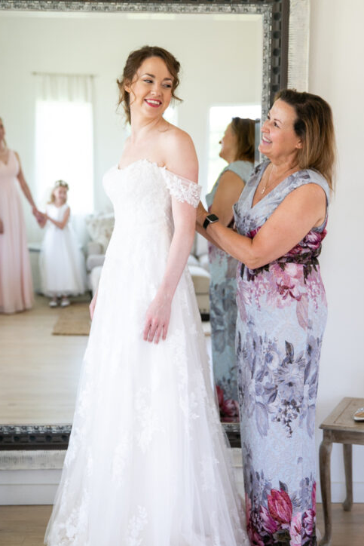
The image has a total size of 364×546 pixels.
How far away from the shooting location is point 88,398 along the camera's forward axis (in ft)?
7.55

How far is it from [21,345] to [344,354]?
1.38m

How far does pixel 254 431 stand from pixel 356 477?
3.17 ft

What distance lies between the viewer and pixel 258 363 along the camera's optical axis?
2353mm

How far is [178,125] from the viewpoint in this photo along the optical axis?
2.82m

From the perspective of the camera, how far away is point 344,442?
8.63 ft

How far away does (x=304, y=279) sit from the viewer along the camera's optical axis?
7.60ft

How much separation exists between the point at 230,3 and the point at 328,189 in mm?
985

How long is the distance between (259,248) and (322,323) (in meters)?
0.36

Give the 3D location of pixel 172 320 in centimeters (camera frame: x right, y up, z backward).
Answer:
(-3, -15, -225)

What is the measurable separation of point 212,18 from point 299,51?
0.37 m

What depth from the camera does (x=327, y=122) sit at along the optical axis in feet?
7.56

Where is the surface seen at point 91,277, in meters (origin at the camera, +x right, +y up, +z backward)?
(-0.37, -0.02, -2.85)

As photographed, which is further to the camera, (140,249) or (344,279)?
(344,279)

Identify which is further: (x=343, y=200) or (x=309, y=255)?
(x=343, y=200)

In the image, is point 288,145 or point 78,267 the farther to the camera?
point 78,267

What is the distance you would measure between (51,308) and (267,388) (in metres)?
1.03

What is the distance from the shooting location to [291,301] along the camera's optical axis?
2.30 meters

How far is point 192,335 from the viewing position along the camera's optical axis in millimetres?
2295

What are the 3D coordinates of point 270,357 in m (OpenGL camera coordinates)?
(0.29, -0.28, -2.33)

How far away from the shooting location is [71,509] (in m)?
2.33
